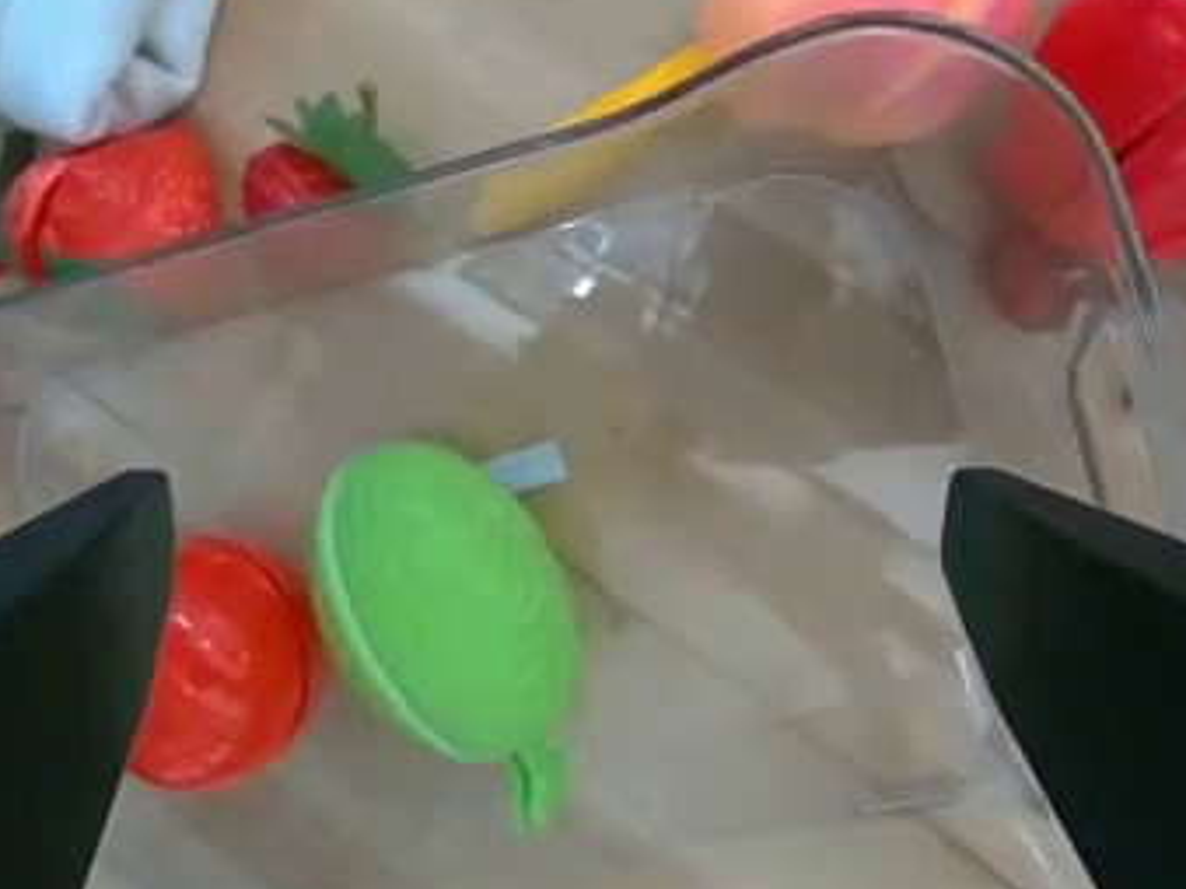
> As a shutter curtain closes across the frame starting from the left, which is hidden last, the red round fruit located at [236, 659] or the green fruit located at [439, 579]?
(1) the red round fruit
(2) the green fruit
(2) the green fruit
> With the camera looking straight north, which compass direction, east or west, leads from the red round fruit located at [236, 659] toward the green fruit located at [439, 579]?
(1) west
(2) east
(2) east
